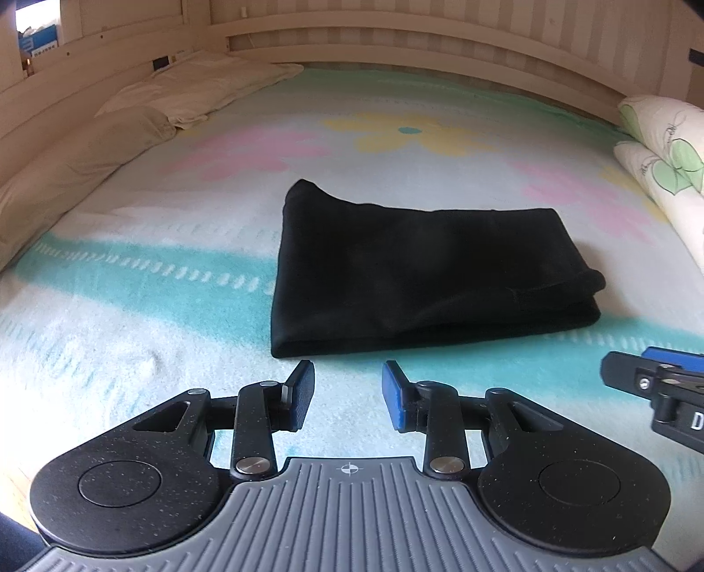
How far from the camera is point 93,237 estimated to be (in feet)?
1.23

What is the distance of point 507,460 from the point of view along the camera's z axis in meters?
0.06

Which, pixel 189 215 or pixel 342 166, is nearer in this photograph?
pixel 189 215

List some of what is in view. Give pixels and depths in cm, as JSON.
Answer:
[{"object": "blanket", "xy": [132, 335], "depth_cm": 26.9}]

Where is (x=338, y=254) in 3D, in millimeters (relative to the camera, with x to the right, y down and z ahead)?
(-13, -50, 310)

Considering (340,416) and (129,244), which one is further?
(129,244)

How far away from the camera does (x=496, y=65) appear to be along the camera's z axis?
884mm

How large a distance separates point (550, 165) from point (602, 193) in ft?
0.42

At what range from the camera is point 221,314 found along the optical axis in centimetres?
29.1

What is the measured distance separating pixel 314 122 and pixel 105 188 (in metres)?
0.46

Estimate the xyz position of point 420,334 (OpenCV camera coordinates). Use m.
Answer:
(0.055, 0.022, 0.263)

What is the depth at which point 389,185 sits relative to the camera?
0.45 meters

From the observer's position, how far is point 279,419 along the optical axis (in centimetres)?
10.3

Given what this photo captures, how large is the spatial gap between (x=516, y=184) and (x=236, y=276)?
1.504 feet

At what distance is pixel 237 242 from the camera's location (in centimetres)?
35.9

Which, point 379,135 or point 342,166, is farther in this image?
point 379,135

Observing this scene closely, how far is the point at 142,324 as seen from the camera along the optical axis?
278 mm

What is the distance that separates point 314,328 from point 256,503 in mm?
200
